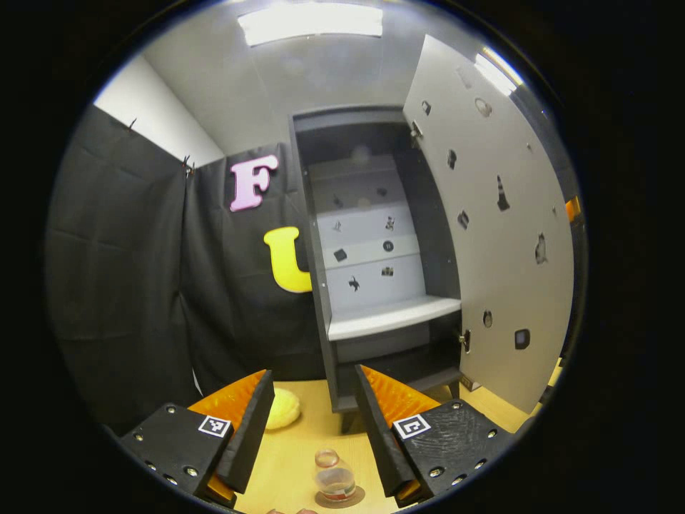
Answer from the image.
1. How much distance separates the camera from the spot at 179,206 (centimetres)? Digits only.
110.3
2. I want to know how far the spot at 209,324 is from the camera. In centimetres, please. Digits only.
89.9
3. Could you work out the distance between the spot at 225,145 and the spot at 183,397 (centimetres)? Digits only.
334.4
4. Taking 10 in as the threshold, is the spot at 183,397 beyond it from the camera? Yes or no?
Yes.
